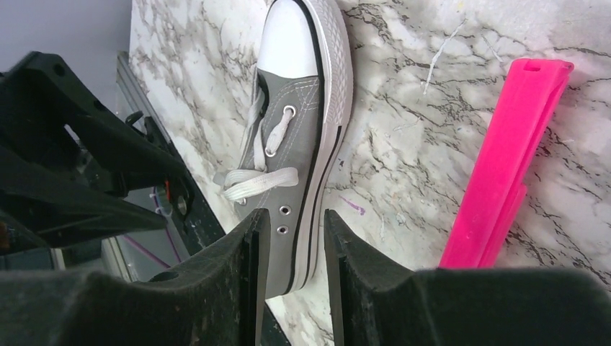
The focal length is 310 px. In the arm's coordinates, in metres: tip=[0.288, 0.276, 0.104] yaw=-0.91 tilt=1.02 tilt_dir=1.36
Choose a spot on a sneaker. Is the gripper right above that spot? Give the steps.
Sneaker: at (302, 93)
Going straight down, the gripper lands at: (397, 187)
Offset right in the image: about -0.047 m
Offset up in the image: about 0.062 m
Image right, in the arm's axes = (cos(yaw), sin(yaw)) = (cos(-0.91), sin(-0.91)) = (0.614, -0.790)
Image up, in the arm's axes = (-sin(yaw), cos(yaw)) = (0.790, 0.614)
Move = offset right * image right + offset up * image up = -0.047 * (0.614, -0.790) + 0.062 * (0.790, 0.614) = (0.020, 0.075) m
New position = tip + move = (0.288, 0.276) + (0.020, 0.075) = (0.308, 0.351) m
Distance to move = sqrt(0.020^2 + 0.075^2) = 0.078 m
Lined up (within 0.02 m)? 0.078 >= 0.02, so no
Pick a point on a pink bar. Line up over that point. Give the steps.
Pink bar: at (537, 77)
Going straight down, the gripper lands at: (397, 187)
Offset right in the image: about 0.076 m
Offset up in the image: about 0.061 m
Image right, in the arm's axes = (cos(yaw), sin(yaw)) = (cos(-0.91), sin(-0.91)) = (0.614, -0.790)
Image up, in the arm's axes = (-sin(yaw), cos(yaw)) = (0.790, 0.614)
Move = offset right * image right + offset up * image up = 0.076 * (0.614, -0.790) + 0.061 * (0.790, 0.614) = (0.095, -0.023) m
New position = tip + move = (0.288, 0.276) + (0.095, -0.023) = (0.383, 0.253) m
Distance to move = sqrt(0.095^2 + (-0.023)^2) = 0.098 m
Lined up before moving (within 0.02 m)? 0.098 >= 0.02, so no
